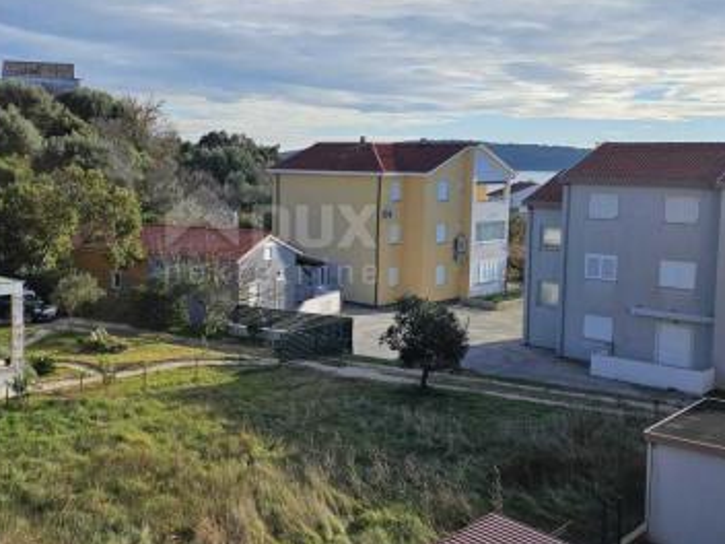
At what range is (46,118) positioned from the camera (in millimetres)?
60557

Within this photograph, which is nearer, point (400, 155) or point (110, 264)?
point (110, 264)

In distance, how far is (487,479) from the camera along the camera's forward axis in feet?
51.3

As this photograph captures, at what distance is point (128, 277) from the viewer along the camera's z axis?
3351 cm

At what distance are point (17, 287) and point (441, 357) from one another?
11795 millimetres

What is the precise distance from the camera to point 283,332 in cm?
2979

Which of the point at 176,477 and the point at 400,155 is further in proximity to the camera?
the point at 400,155

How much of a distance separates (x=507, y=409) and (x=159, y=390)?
910cm

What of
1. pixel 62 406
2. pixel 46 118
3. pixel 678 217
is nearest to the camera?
pixel 62 406

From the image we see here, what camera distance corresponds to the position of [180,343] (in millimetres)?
28695

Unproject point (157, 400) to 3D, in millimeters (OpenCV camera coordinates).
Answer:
(-5034, 3151, 19487)

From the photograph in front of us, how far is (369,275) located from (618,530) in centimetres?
2802

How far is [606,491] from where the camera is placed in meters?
15.3

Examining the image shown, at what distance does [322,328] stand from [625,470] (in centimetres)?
1480

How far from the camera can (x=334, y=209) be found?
41.8 meters

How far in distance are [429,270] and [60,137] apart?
30.4 meters

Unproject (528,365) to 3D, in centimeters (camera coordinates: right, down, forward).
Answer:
(588, 334, 3016)

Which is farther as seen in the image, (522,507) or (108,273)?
(108,273)

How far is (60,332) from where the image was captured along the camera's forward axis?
27.9 metres

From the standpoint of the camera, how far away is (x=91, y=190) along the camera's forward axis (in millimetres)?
32827

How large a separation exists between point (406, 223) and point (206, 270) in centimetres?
1353

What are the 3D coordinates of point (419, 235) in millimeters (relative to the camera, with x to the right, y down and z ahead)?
(2766, -1850, 41289)

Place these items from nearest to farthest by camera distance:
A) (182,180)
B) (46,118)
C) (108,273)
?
(108,273), (182,180), (46,118)
